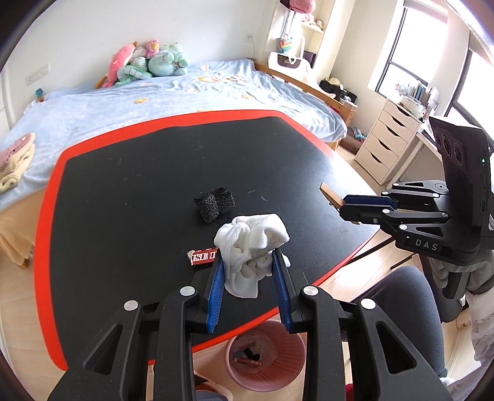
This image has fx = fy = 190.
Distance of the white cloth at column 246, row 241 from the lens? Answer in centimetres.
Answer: About 10.5 centimetres.
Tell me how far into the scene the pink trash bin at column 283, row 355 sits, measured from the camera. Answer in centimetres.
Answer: About 45.4 centimetres.
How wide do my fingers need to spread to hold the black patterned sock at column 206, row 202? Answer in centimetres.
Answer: About 2.7 centimetres.
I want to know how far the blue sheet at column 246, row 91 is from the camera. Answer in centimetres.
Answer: About 92.0 centimetres.
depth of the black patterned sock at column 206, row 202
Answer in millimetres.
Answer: About 250 millimetres.
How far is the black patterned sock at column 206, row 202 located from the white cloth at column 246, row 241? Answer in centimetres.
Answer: About 15.7 centimetres.
